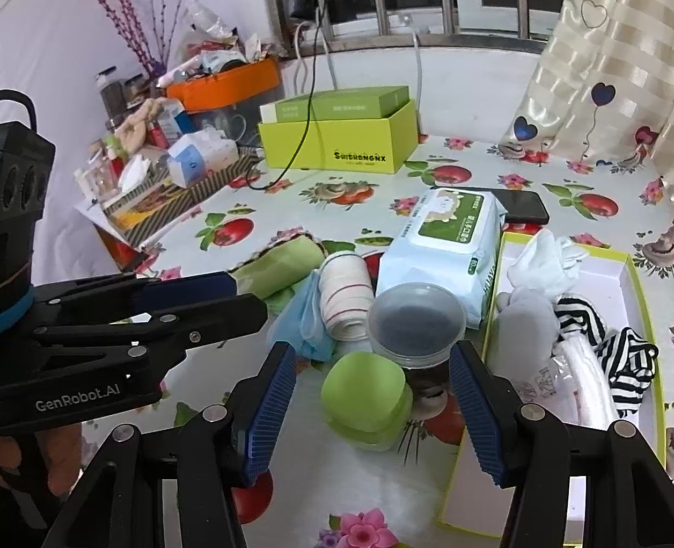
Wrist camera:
Please tell me the depth of the point at x=594, y=291 as seen from the camera. Tell me briefly.
Answer: Approximately 26.3 cm.
Is the camera more than 86 cm away from the point at x=578, y=179?
Answer: No
What depth would a depth sensor at the camera report for the point at x=572, y=40? Tell me briefly.
Answer: 32.3 cm or so.
I'm trying to tell which is farther from the camera, the point at x=198, y=381 or the point at x=276, y=165. Tell me briefly.
Answer: The more distant is the point at x=276, y=165.
